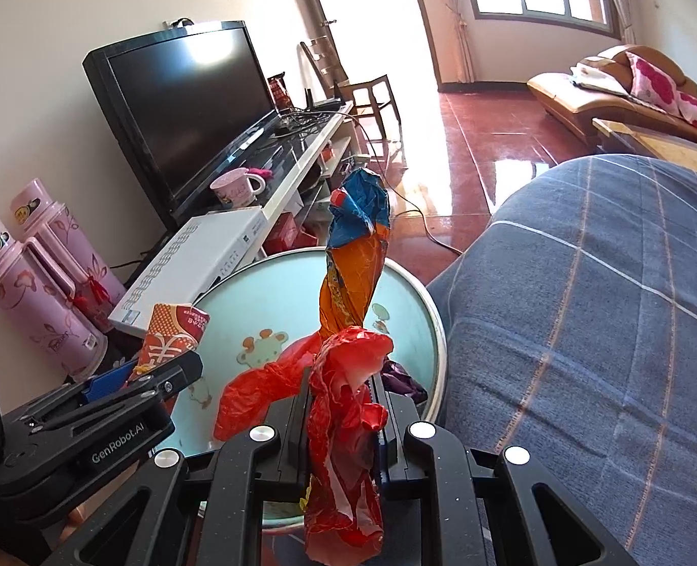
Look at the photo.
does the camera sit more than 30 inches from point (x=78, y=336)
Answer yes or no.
No.

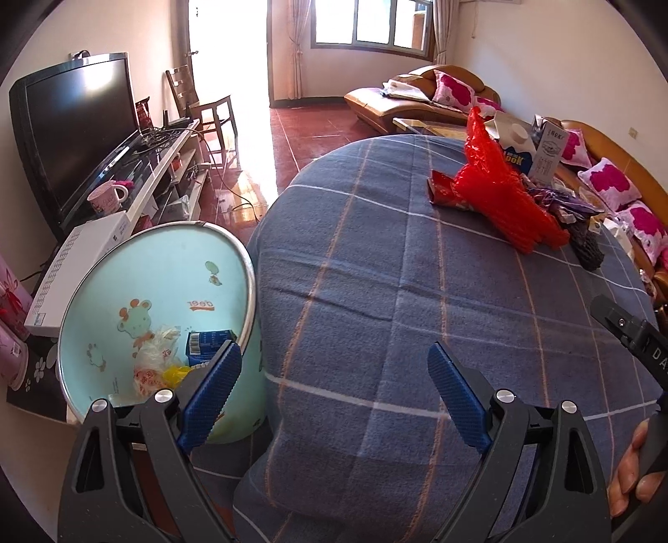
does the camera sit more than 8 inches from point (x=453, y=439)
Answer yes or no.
No.

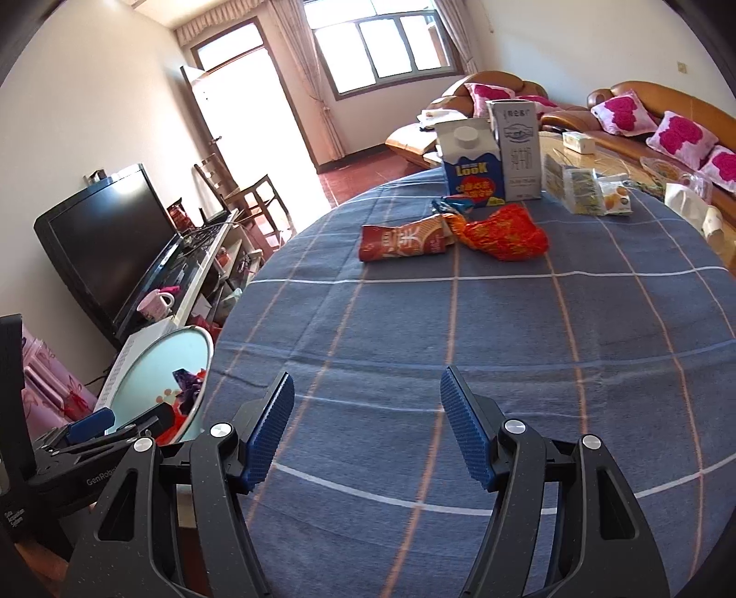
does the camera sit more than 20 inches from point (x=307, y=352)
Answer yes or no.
No.

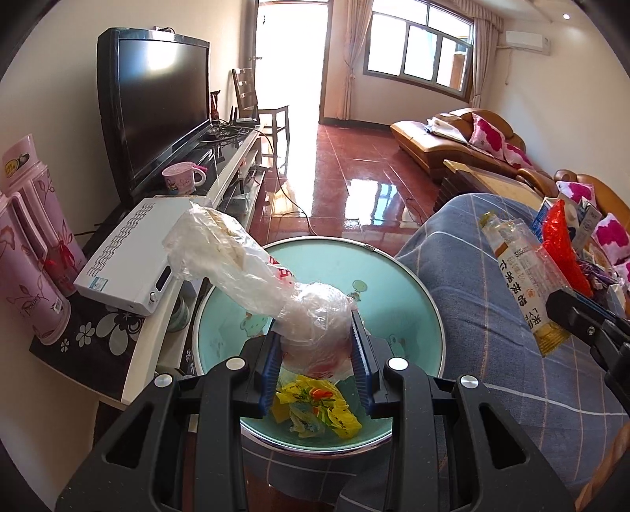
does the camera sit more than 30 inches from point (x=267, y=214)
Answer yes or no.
Yes.

